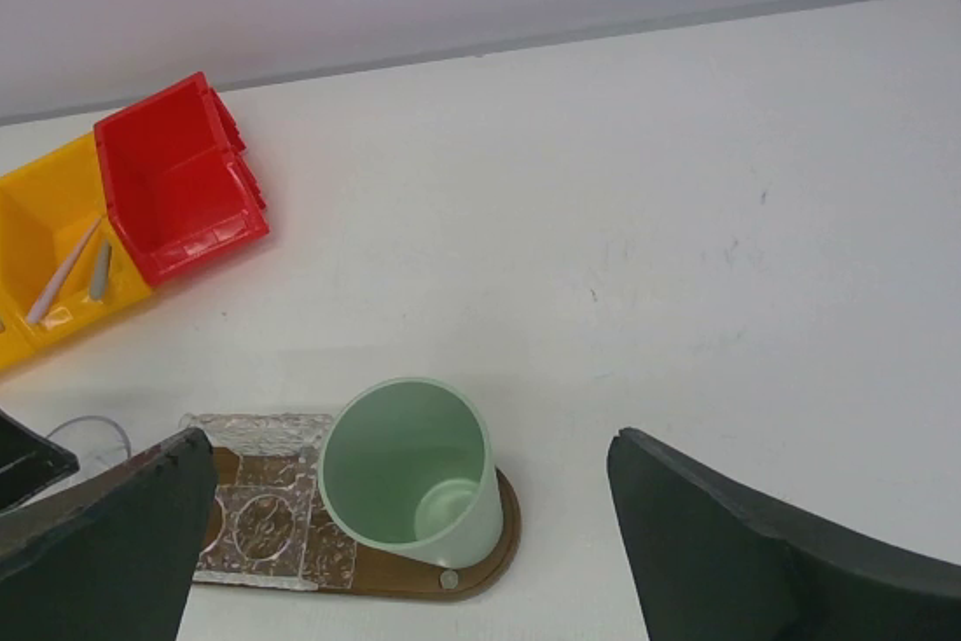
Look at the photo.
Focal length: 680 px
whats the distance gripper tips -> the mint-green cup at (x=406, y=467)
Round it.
0.26 m in a straight line.
